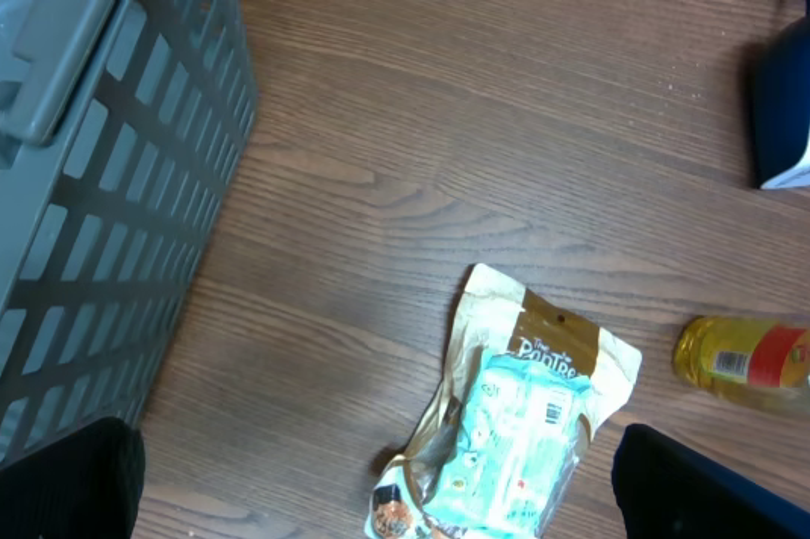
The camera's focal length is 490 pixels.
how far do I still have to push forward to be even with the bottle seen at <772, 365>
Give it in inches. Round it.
7
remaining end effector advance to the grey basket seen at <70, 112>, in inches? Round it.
3
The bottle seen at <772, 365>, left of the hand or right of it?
right
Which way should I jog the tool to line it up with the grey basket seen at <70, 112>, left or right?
left
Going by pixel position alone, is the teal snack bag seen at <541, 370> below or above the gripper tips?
above
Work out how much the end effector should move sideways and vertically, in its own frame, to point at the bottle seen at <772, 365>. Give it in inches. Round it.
10 to the right, then 5 down
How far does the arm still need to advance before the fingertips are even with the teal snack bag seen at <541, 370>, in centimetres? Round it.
21
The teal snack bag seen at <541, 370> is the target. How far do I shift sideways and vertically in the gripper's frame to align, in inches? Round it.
5 to the right, then 6 down
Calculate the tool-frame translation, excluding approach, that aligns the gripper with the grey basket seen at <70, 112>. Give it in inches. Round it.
3 to the left, then 2 up
